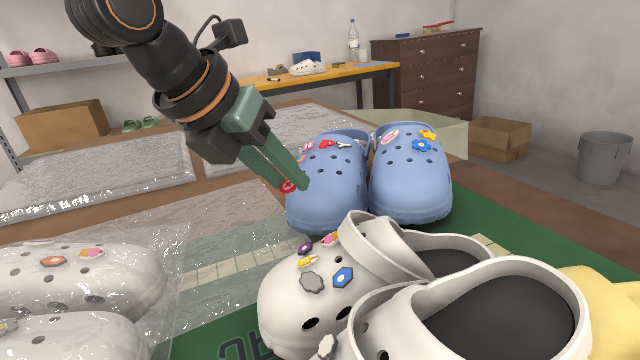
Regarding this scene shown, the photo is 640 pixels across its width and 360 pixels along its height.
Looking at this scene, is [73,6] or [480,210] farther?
[480,210]

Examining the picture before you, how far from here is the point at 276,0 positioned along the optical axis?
236.5 centimetres

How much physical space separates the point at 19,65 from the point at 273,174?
7.033ft

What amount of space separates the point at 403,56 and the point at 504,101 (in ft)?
3.285

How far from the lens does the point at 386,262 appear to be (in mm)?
272

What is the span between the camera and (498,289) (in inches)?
9.38

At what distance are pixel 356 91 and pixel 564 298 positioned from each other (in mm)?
2762

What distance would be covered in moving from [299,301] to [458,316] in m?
0.128

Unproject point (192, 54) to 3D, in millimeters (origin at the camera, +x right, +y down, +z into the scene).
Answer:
(-97, -95, 242)

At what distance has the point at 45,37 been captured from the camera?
1.963m

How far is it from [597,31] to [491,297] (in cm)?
256.5

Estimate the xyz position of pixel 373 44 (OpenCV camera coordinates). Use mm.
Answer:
(457, -1159, 2718)

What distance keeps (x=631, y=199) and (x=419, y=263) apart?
219.0cm

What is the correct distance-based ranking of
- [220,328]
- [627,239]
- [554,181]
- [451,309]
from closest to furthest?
1. [451,309]
2. [220,328]
3. [627,239]
4. [554,181]

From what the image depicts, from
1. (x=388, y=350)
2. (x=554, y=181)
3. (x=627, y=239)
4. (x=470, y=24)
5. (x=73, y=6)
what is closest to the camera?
(x=388, y=350)

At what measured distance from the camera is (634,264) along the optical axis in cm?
36.1

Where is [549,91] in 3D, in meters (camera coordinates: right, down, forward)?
(1.683, -0.649, 2.331)

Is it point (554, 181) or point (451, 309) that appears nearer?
point (451, 309)

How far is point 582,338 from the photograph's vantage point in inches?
7.22

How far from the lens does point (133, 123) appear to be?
2217mm

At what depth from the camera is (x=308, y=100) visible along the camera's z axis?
1.421 meters

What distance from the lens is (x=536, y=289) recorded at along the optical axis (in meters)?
0.227

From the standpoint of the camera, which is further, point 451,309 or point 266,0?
point 266,0
